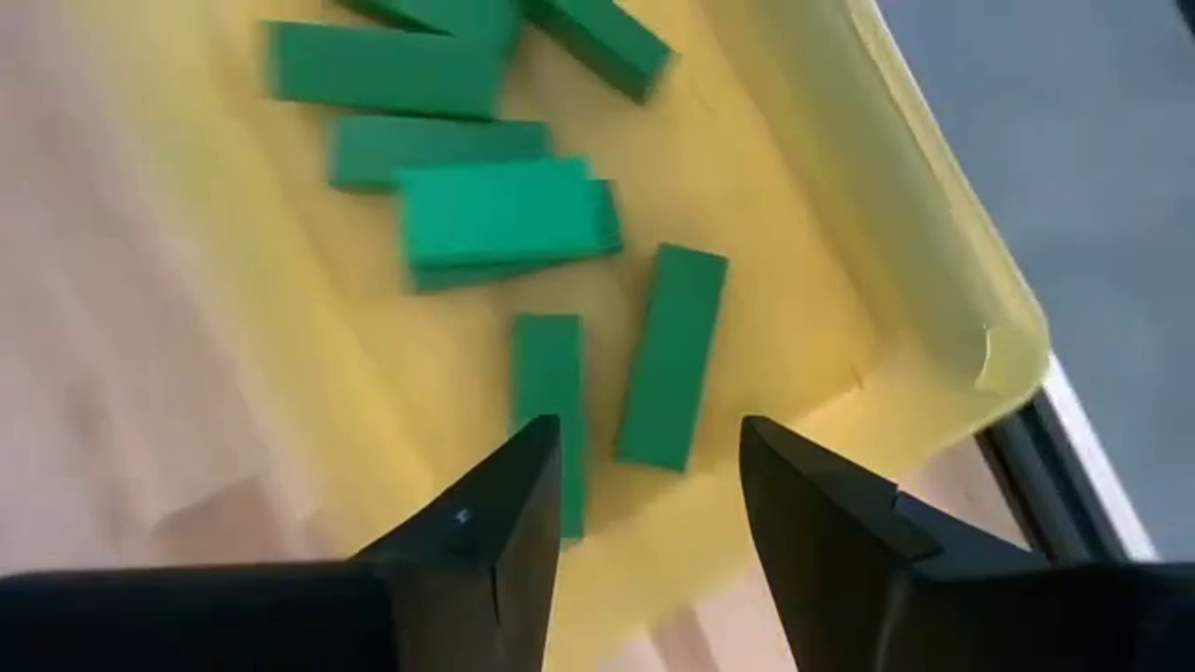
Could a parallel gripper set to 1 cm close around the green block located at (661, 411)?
No.

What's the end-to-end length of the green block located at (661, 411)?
Roughly 72 mm.

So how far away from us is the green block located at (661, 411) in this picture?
Roughly 197 mm.

